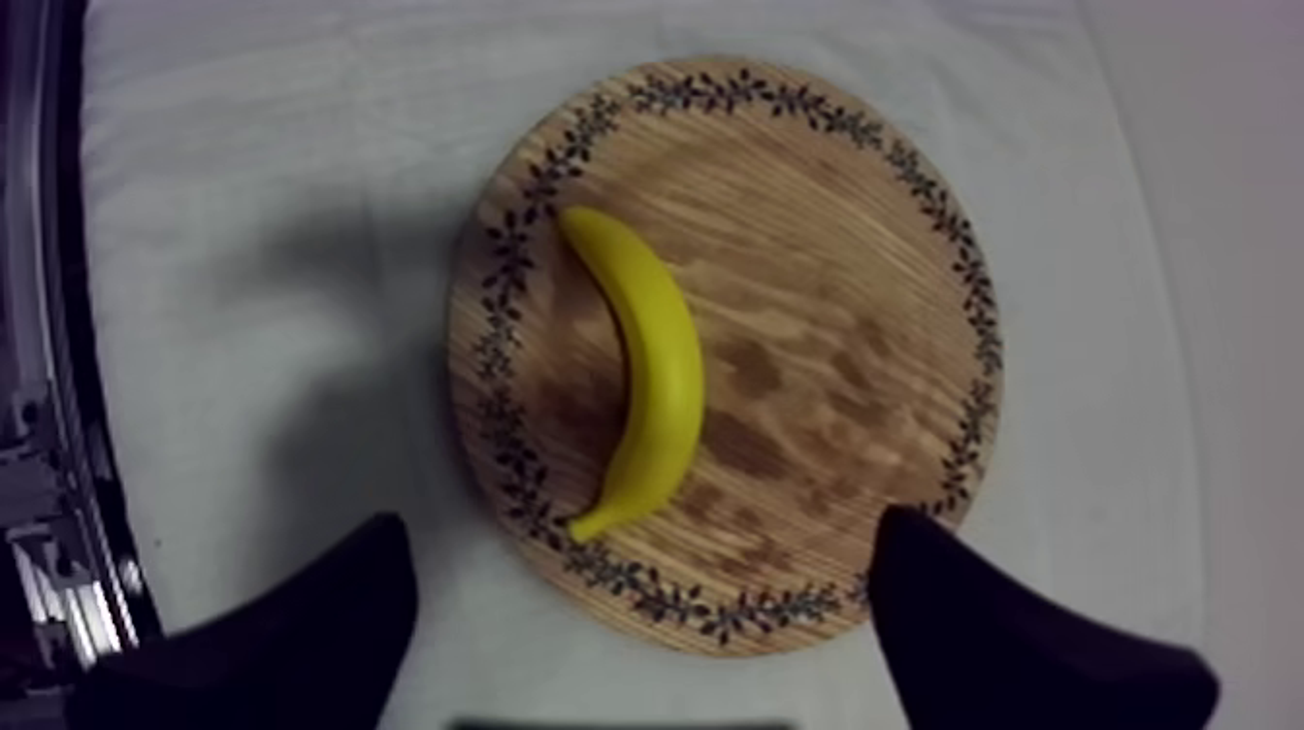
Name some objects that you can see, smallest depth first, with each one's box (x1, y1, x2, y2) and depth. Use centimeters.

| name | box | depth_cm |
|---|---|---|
| yellow banana | [559, 208, 704, 542] | 31.6 |
| round wooden board | [448, 58, 1001, 656] | 38.7 |

